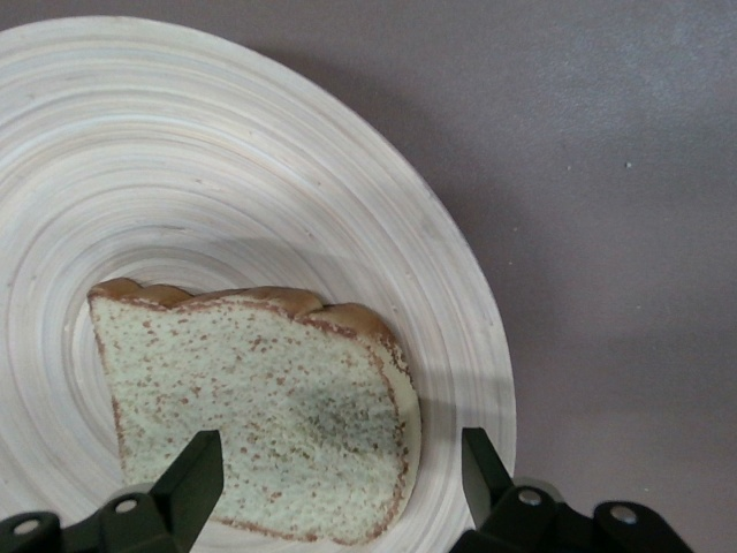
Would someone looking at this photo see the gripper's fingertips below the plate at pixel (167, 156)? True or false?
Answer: True.
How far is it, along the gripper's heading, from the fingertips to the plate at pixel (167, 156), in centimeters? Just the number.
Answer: 1.2
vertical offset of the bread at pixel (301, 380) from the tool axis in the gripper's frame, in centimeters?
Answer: up by 2.1
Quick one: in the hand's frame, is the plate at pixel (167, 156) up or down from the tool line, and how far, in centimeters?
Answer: up by 10.4
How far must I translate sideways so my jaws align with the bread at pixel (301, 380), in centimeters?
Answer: left by 1.6
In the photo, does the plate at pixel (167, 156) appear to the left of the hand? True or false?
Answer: True.
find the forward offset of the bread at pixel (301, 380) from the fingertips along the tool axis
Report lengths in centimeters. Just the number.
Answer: 0.6
